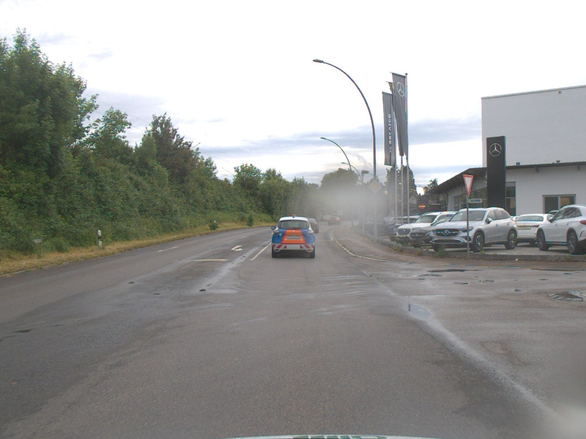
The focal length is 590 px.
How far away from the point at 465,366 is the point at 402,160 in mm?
29816

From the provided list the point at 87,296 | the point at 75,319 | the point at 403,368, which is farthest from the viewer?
the point at 87,296

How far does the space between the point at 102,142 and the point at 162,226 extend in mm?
7228

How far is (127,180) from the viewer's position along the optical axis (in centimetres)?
4189

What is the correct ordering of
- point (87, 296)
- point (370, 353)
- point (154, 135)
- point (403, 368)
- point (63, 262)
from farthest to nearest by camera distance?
point (154, 135) → point (63, 262) → point (87, 296) → point (370, 353) → point (403, 368)

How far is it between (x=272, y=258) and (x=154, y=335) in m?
15.9

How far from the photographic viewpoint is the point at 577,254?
64.4 ft

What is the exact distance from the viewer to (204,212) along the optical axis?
61884 millimetres

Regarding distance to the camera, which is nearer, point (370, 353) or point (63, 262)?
point (370, 353)

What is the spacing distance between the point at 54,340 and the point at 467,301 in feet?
23.8

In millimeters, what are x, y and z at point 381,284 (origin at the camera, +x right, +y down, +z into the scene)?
(2135, 1492, 14157)

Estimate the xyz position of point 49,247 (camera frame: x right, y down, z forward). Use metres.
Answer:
(-10.26, 1.11, 25.22)

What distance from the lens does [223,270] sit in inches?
715

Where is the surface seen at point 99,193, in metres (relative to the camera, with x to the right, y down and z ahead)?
(-11.34, -1.44, 35.03)

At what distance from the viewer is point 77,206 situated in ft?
102

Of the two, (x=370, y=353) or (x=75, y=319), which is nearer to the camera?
(x=370, y=353)

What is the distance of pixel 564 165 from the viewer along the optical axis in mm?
46018

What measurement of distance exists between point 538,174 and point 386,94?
18.3 metres

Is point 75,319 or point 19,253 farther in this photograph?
point 19,253

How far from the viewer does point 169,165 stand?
55.3 meters

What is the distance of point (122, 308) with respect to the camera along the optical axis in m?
10.4

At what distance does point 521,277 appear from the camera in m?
15.2

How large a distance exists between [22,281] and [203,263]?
634 centimetres
